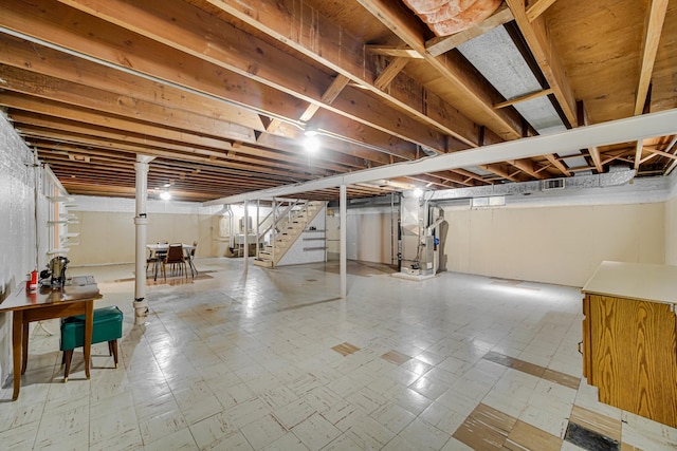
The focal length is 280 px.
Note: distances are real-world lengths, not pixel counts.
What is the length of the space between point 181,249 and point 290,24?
625 cm

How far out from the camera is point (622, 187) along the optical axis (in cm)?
534

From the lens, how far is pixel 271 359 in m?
2.72

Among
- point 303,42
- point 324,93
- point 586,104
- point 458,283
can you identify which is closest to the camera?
point 303,42

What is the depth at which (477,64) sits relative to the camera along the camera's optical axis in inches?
73.3

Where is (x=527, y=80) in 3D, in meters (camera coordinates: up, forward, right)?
(1.05, 2.00, 1.37)

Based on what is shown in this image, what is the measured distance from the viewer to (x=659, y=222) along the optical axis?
16.6ft

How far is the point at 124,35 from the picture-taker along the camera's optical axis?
1.63 m

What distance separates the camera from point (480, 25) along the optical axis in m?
1.29

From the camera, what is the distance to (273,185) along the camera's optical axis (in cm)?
677

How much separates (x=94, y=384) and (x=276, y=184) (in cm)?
493

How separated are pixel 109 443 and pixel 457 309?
4241mm

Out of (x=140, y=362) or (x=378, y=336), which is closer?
(x=140, y=362)

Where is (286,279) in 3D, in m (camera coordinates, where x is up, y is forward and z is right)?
(-1.32, 6.78, -1.28)

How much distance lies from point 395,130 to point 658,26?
1696mm

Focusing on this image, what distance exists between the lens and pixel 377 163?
14.6ft

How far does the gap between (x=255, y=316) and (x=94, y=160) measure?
354 cm

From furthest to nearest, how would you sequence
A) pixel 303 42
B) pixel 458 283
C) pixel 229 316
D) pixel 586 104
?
1. pixel 458 283
2. pixel 229 316
3. pixel 586 104
4. pixel 303 42

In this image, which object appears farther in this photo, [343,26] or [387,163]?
[387,163]

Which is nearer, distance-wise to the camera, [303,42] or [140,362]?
[303,42]

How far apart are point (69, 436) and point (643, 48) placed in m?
4.01

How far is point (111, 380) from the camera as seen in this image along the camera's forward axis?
234 cm

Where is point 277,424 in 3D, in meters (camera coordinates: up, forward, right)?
(-1.33, 1.84, -0.41)
